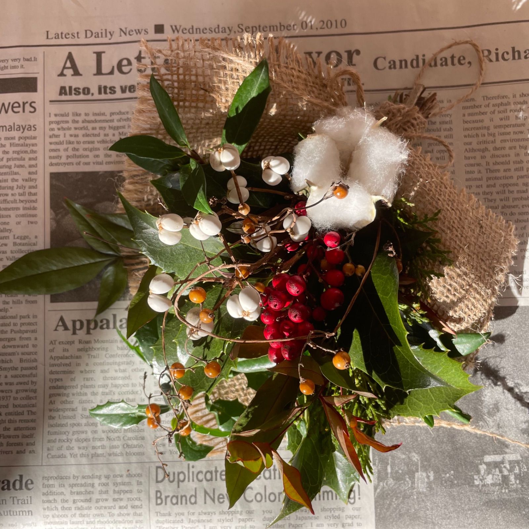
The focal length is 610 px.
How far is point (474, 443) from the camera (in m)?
0.48
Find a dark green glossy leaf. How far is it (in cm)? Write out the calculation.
Location: (174, 253)
Endpoints: (120, 197), (214, 265)
Size in the image = sqrt((214 - 120)^2 + (265 - 197)^2) = 116 px
Real size: about 6.8 cm
Depth = focal length * real size / size in the image = 610 * 6.8 / 116 = 35.8 cm
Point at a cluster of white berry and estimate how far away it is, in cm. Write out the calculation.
Location: (245, 304)
Endpoints: (228, 311), (260, 298)
Size in the image = sqrt((260 - 228)^2 + (311 - 298)^2) = 35 px
Real size: about 1.8 cm
Depth = focal length * real size / size in the image = 610 * 1.8 / 35 = 31.4 cm
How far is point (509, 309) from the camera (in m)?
0.48
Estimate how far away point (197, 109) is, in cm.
41.3
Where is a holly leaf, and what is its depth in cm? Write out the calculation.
Location: (386, 334)
Endpoints: (376, 256), (402, 390)
Size in the image = sqrt((402 - 376)^2 + (390 - 256)^2) = 136 px
Real size: about 7.6 cm
Depth = focal length * real size / size in the image = 610 * 7.6 / 136 = 34.1 cm
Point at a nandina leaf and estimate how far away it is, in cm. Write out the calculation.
Location: (343, 436)
Endpoints: (320, 398), (366, 482)
Size in the image = sqrt((366 - 320)^2 + (482 - 398)^2) = 96 px
Real size: about 5.1 cm
Depth = focal length * real size / size in the image = 610 * 5.1 / 96 = 32.4 cm
